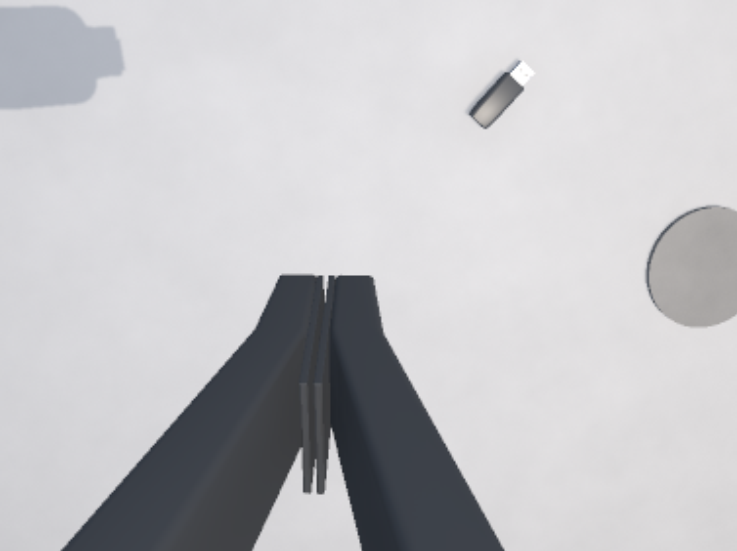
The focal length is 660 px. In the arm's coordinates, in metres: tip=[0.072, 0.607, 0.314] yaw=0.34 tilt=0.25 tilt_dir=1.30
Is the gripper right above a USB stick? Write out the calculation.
USB stick: at (501, 94)
Spot straight below the gripper: (296, 135)
Gap right in the image ≈ 0.131 m
Gap up in the image ≈ 0.027 m
Image right, in the arm's axes = (cos(yaw), sin(yaw)) = (cos(0.34), sin(0.34)) = (0.943, 0.333)
Image up, in the arm's axes = (-sin(yaw), cos(yaw)) = (-0.333, 0.943)
Move = gap right * image right + gap up * image up = 0.131 * (0.943, 0.333) + 0.027 * (-0.333, 0.943) = (0.115, 0.069) m
New position = tip + move = (0.072, 0.607) + (0.115, 0.069) = (0.187, 0.676) m
Length of the move = sqrt(0.115^2 + 0.069^2) = 0.134 m
Lined up (within 0.02 m)? 0.134 >= 0.02, so no
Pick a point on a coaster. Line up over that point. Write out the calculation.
Coaster: at (706, 266)
Spot straight below the gripper: (296, 135)
Gap right in the image ≈ 0.295 m
Gap up in the image ≈ -0.097 m
Image right, in the arm's axes = (cos(yaw), sin(yaw)) = (cos(0.34), sin(0.34)) = (0.943, 0.333)
Image up, in the arm's axes = (-sin(yaw), cos(yaw)) = (-0.333, 0.943)
Move = gap right * image right + gap up * image up = 0.295 * (0.943, 0.333) + (-0.097) * (-0.333, 0.943) = (0.310, 0.007) m
New position = tip + move = (0.072, 0.607) + (0.310, 0.007) = (0.382, 0.614) m
Length of the move = sqrt(0.310^2 + 0.007^2) = 0.310 m
Lined up already (within 0.02 m)? 0.310 >= 0.02, so no
